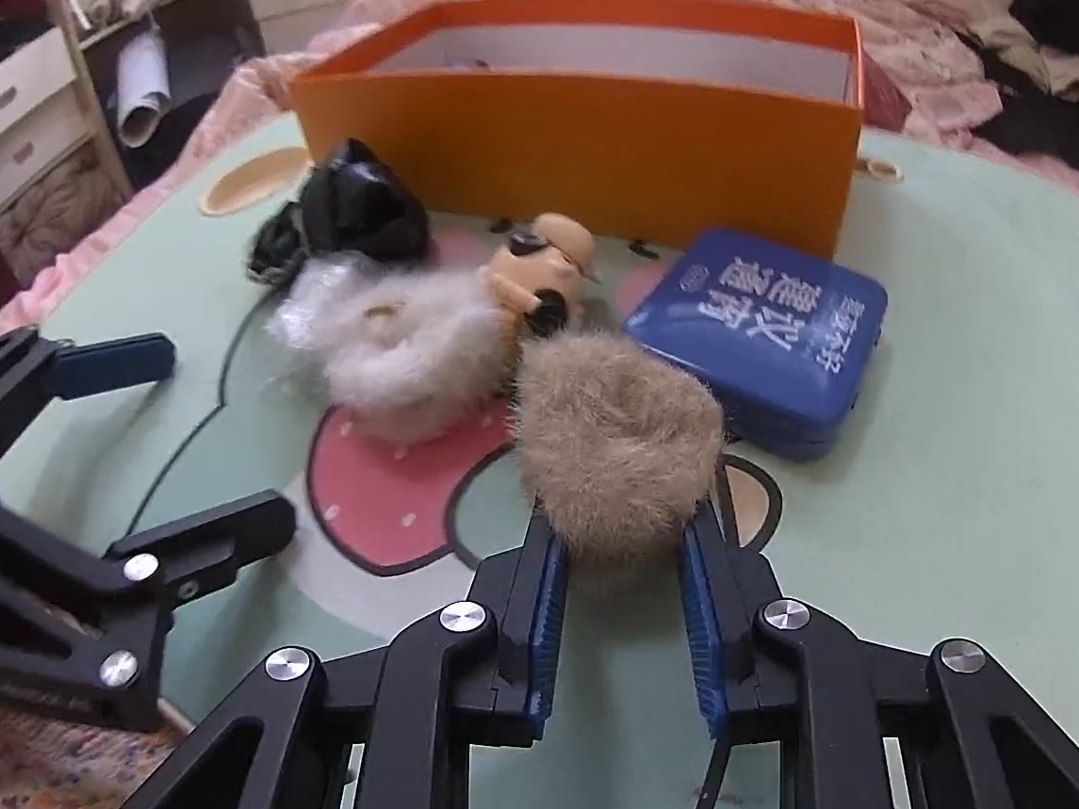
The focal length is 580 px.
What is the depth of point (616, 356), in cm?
12.6
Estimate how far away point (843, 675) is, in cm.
6.2
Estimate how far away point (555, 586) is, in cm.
9.2
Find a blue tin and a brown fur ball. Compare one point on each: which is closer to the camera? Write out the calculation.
Blue tin: pixel (763, 336), depth ≈ 15.1 cm
Brown fur ball: pixel (611, 441), depth ≈ 11.5 cm
Compare the depths: 11.5 < 15.1
Closer: brown fur ball
